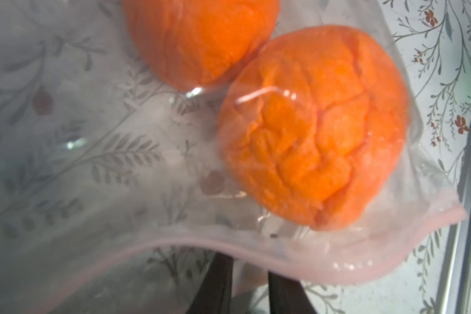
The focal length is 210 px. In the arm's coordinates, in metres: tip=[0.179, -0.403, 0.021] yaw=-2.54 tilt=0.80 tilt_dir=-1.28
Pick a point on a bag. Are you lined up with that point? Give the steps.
Bag: pixel (90, 177)
Spot straight below the gripper: (245, 242)
Error right in the image ≈ -0.069 m
Error up in the image ≈ 0.028 m
Image right, in the arm's axes = (cos(yaw), sin(yaw)) = (cos(-2.54), sin(-2.54)) = (-0.824, -0.566)
Image up, in the arm's axes = (-sin(yaw), cos(yaw)) = (0.566, -0.824)
Move = error right × image right + error up × image up = -0.069 × (-0.824, -0.566) + 0.028 × (0.566, -0.824) = (0.073, 0.016) m
New position = tip + move = (0.179, -0.403) + (0.073, 0.016) = (0.252, -0.387) m
Length of the move = √(0.073² + 0.016²) = 0.075 m
Lined up (within 0.02 m)? 0.075 ≥ 0.02, so no
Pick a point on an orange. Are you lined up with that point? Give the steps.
Orange: pixel (314, 116)
Spot straight below the gripper: (245, 242)
Error right in the image ≈ 0.011 m
Error up in the image ≈ 0.046 m
Image right, in the arm's axes = (cos(yaw), sin(yaw)) = (cos(-2.54), sin(-2.54)) = (-0.824, -0.566)
Image up, in the arm's axes = (-sin(yaw), cos(yaw)) = (0.566, -0.824)
Move = error right × image right + error up × image up = 0.011 × (-0.824, -0.566) + 0.046 × (0.566, -0.824) = (0.017, -0.044) m
New position = tip + move = (0.179, -0.403) + (0.017, -0.044) = (0.196, -0.447) m
Length of the move = √(0.017² + (-0.044)²) = 0.047 m
Lined up (within 0.02 m)? 0.047 ≥ 0.02, so no
